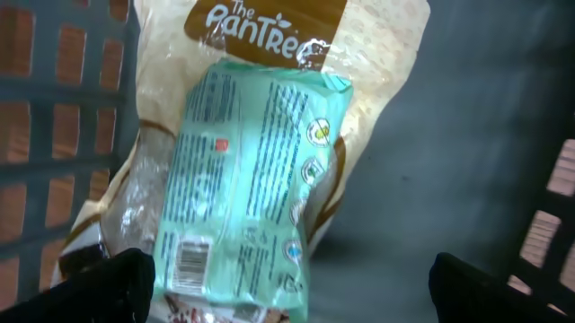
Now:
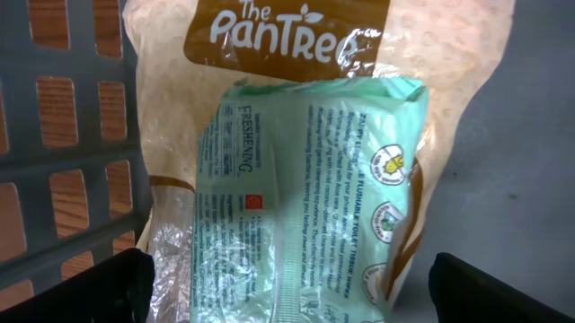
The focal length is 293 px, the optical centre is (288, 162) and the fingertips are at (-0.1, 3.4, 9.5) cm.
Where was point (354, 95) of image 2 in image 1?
[303, 81]
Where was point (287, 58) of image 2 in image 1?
[261, 49]
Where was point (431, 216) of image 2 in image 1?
[349, 187]
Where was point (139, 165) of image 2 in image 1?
[126, 114]
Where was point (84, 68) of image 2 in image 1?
[96, 24]
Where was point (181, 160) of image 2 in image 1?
[167, 111]
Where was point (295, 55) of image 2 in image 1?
[267, 48]
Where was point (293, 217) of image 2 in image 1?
[248, 160]
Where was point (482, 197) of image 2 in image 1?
[386, 177]
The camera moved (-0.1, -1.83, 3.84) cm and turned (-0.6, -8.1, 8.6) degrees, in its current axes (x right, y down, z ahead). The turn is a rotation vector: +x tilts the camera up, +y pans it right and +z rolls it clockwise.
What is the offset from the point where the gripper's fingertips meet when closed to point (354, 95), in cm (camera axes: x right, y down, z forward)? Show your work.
Same point in image 1: (303, 81)
Lens distortion: small
With the camera's turn undone = (303, 81) rotated by (0.6, 8.1, -8.6) degrees = (332, 72)
Parallax in y = 72 - 95 = -23 px
Pixels from centre = 72 - 162 = -90 px
Depth = (focal length * move down - pixels from centre * move ahead) / parallax = (293 * (-1.83) - (-90) * 3.84) / (-23) = (-536.19 - (-345.6)) / (-23) = -190.59 / (-23) = 8.3 cm
Right of the camera = (x - centre x) * depth / focal length = (354 - 288) * 8.3 / 293 = 1.9 cm
Down from the camera = (y - centre y) * depth / focal length = (95 - 162) * 8.3 / 293 = -1.9 cm
From the fingertips = (right, down, depth) - fingertips = (1.9, -1.9, 8.3) - (-0.1, 3.4, 9.5) = (2.0, -5.3, -1.2) cm
Would closing now pinch that exact spot? no
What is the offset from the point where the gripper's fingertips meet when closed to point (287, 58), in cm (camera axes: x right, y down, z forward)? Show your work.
Same point in image 1: (261, 49)
Lens distortion: small
With the camera's turn undone = (261, 49) rotated by (0.6, 8.1, -8.6) degrees = (286, 48)
Parallax in y = 48 - 58 = -10 px
Pixels from centre = 48 - 162 = -114 px
Depth = (focal length * move down - pixels from centre * move ahead) / parallax = (293 * (-1.83) - (-114) * 3.84) / (-10) = (-536.19 - (-437.76)) / (-10) = -98.43 / (-10) = 9.8 cm
Right of the camera = (x - centre x) * depth / focal length = (287 - 288) * 9.8 / 293 = 0.0 cm
Down from the camera = (y - centre y) * depth / focal length = (58 - 162) * 9.8 / 293 = -3.5 cm
From the fingertips = (right, down, depth) - fingertips = (0.0, -3.5, 9.8) - (-0.1, 3.4, 9.5) = (0.1, -6.9, 0.3) cm
Would closing now pinch that exact spot? no
